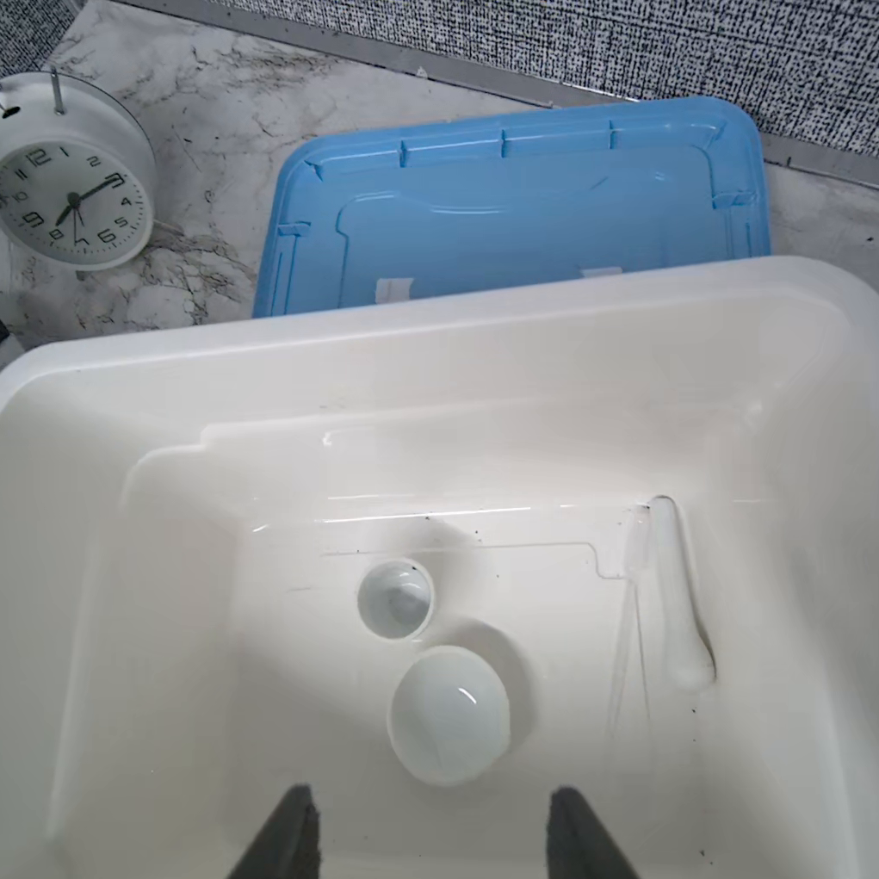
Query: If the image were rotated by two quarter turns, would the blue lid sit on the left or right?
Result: Left.
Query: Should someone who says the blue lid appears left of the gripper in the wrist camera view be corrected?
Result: Yes.
